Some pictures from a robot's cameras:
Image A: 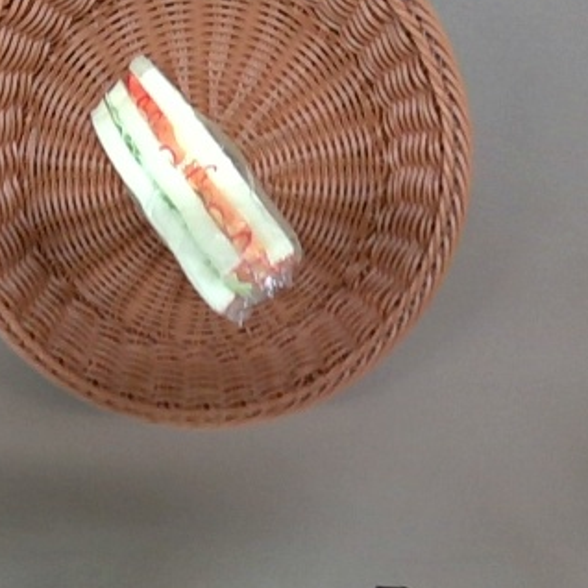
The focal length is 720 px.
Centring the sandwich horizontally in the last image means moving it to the right.
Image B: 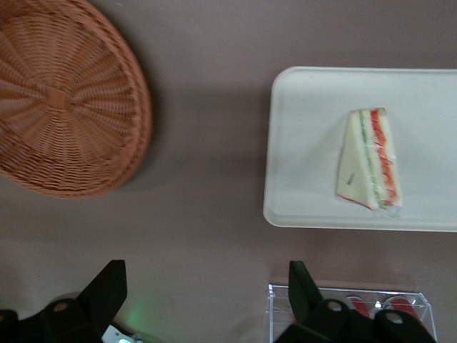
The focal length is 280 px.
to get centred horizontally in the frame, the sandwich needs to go left.
